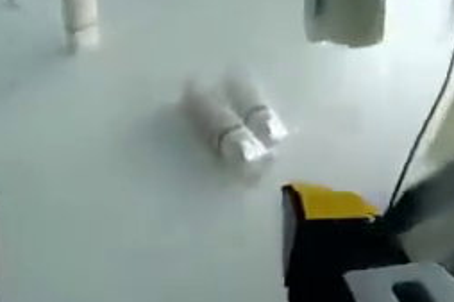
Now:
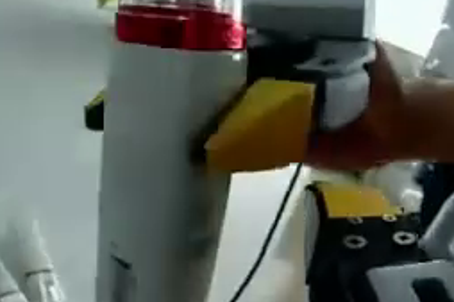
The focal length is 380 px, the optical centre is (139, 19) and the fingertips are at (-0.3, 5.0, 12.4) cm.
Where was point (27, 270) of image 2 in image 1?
[248, 109]
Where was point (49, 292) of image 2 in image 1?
[267, 125]
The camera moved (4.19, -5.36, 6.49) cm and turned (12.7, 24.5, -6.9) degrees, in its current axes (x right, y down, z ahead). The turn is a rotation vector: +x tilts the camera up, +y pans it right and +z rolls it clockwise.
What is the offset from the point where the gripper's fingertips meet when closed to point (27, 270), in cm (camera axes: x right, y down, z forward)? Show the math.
Same point in image 1: (248, 109)
Lens distortion: too large to triangulate
Estimated depth ≈ 27.1 cm
Right of the camera ≈ -9.8 cm
Down from the camera ≈ 22.1 cm
From the fingertips = (right, down, depth) − fingertips = (-9.8, 22.1, 27.1) − (-0.3, 5.0, 12.4) = (-9.5, 17.1, 14.7) cm
If I closed now, would that point be between the fingertips? no
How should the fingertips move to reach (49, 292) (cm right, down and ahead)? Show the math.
Same point in image 1: (267, 125)
Lens distortion: too large to triangulate
Estimated depth ≈ 25.5 cm
Right of the camera ≈ -7.6 cm
Down from the camera ≈ 23.1 cm
From the fingertips = (right, down, depth) − fingertips = (-7.6, 23.1, 25.5) − (-0.3, 5.0, 12.4) = (-7.3, 18.1, 13.1) cm
If I closed now, would that point be between the fingertips? no
